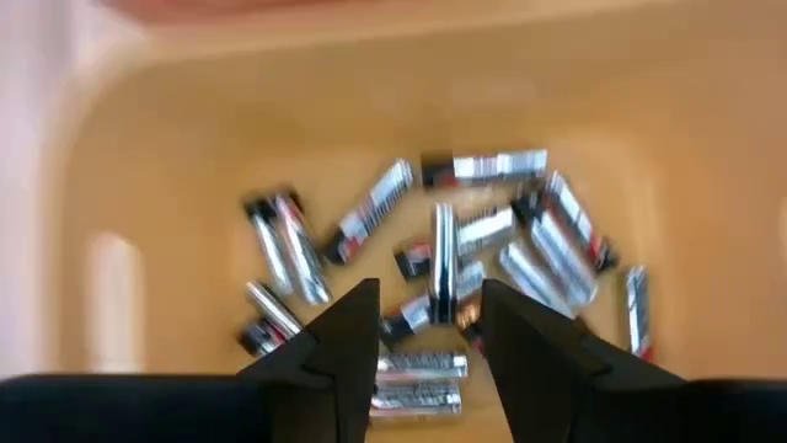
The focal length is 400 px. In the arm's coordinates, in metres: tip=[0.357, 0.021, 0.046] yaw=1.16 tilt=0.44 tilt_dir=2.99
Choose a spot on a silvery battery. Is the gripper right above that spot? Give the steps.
Silvery battery: at (525, 271)
Going straight down, the gripper lands at: (438, 278)
Offset right in the picture ≈ 0.033 m
Offset up in the picture ≈ 0.002 m
Picture right, in the arm's axes = (cos(yaw), sin(yaw)) = (cos(1.16), sin(1.16)) = (0.399, 0.917)
Picture up, in the arm's axes = (-sin(yaw), cos(yaw)) = (-0.917, 0.399)
Move = offset right * picture right + offset up * picture up = 0.033 * (0.399, 0.917) + 0.002 * (-0.917, 0.399) = (0.011, 0.031) m
Target = tip + move = (0.357, 0.021) + (0.011, 0.031) = (0.368, 0.052) m
Length of the move = sqrt(0.011^2 + 0.031^2) = 0.033 m
Lined up (within 0.02 m)? 0.033 >= 0.02, so no
